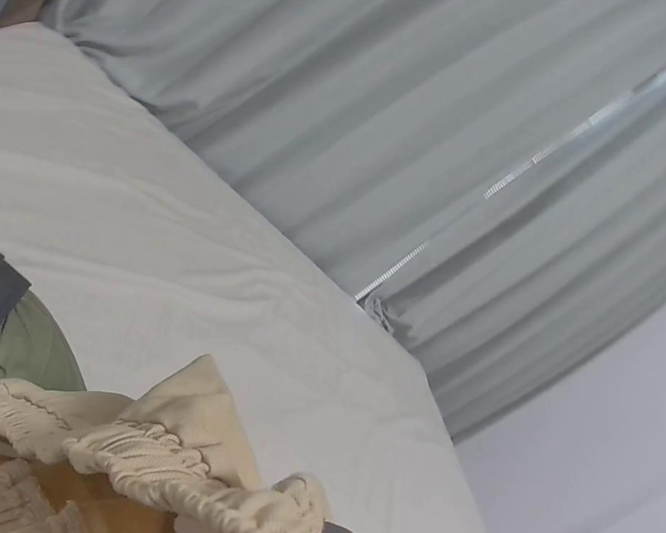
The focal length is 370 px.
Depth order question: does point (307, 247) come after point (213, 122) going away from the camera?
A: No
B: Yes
B: Yes
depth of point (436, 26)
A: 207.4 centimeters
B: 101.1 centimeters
B: 101.1 centimeters
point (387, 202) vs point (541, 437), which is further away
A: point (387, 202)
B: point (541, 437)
B: point (541, 437)
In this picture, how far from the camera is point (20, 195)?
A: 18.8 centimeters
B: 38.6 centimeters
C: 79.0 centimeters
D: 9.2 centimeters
B: 38.6 centimeters
